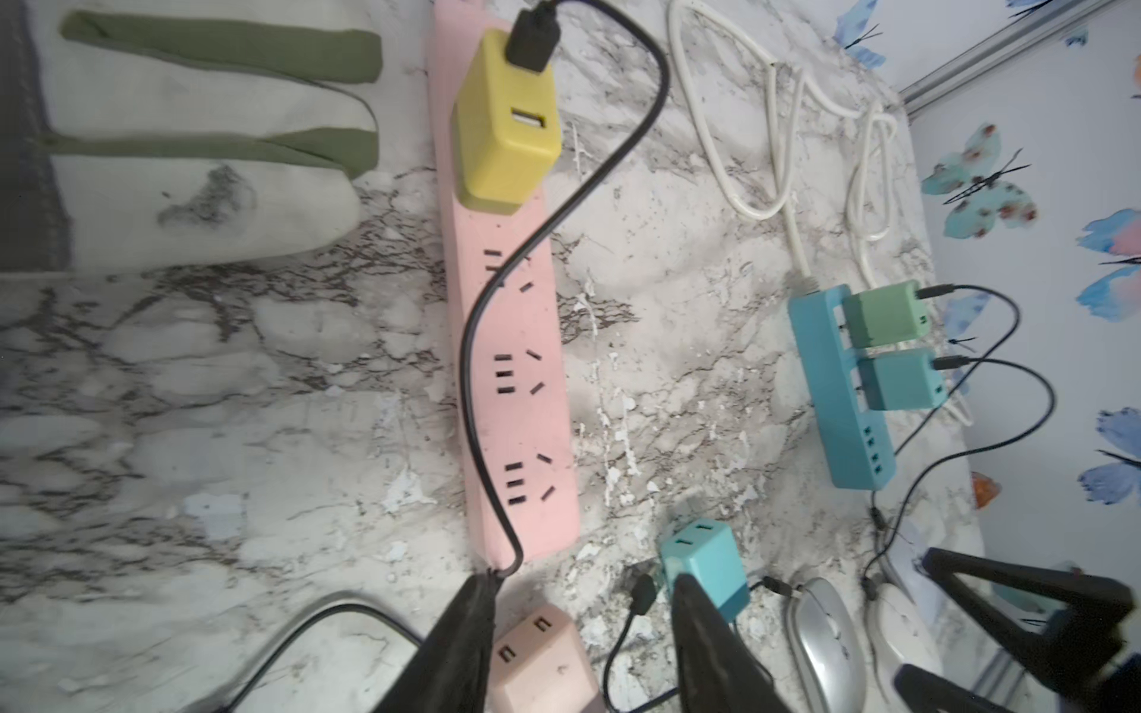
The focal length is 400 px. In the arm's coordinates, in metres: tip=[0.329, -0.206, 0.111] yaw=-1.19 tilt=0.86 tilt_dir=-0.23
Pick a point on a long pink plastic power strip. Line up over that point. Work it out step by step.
Long pink plastic power strip: at (517, 365)
Going straight down, the gripper lands at: (465, 534)
Offset right in the picture ≈ 0.014 m
Offset up in the picture ≈ 0.064 m
Picture right, in the arm's axes = (cos(yaw), sin(yaw)) = (cos(-1.19), sin(-1.19)) = (0.372, -0.928)
Picture up, in the arm's axes = (-sin(yaw), cos(yaw)) = (0.928, 0.372)
Move = offset right * picture right + offset up * picture up = 0.014 * (0.372, -0.928) + 0.064 * (0.928, 0.372) = (0.065, 0.011) m
Target = tip + move = (0.329, -0.206) + (0.065, 0.011) = (0.394, -0.195) m
Length of the move = sqrt(0.065^2 + 0.011^2) = 0.066 m
Lined up already (within 0.02 m)? 0.066 >= 0.02, so no
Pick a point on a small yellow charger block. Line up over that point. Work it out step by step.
Small yellow charger block: at (505, 112)
Going straight down, the gripper lands at: (465, 534)
Offset right in the picture ≈ -0.014 m, ignoring height (the point only appears right of the landing spot because of the viewpoint)
Offset up in the picture ≈ 0.131 m
Picture right, in the arm's axes = (cos(yaw), sin(yaw)) = (cos(-1.19), sin(-1.19)) = (0.372, -0.928)
Picture up, in the arm's axes = (-sin(yaw), cos(yaw)) = (0.928, 0.372)
Move = offset right * picture right + offset up * picture up = -0.014 * (0.372, -0.928) + 0.131 * (0.928, 0.372) = (0.116, 0.062) m
Target = tip + move = (0.329, -0.206) + (0.116, 0.062) = (0.445, -0.144) m
Length of the move = sqrt(0.116^2 + 0.062^2) = 0.132 m
Lined up already (within 0.02 m)? 0.132 >= 0.02, so no
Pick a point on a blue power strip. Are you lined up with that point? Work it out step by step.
Blue power strip: at (853, 429)
Going straight down, the gripper lands at: (465, 534)
Offset right in the picture ≈ 0.308 m
Offset up in the picture ≈ 0.047 m
Picture right, in the arm's axes = (cos(yaw), sin(yaw)) = (cos(-1.19), sin(-1.19)) = (0.372, -0.928)
Picture up, in the arm's axes = (-sin(yaw), cos(yaw)) = (0.928, 0.372)
Move = offset right * picture right + offset up * picture up = 0.308 * (0.372, -0.928) + 0.047 * (0.928, 0.372) = (0.158, -0.268) m
Target = tip + move = (0.329, -0.206) + (0.158, -0.268) = (0.487, -0.474) m
Length of the move = sqrt(0.158^2 + (-0.268)^2) = 0.311 m
Lined up (within 0.02 m)? 0.311 >= 0.02, so no
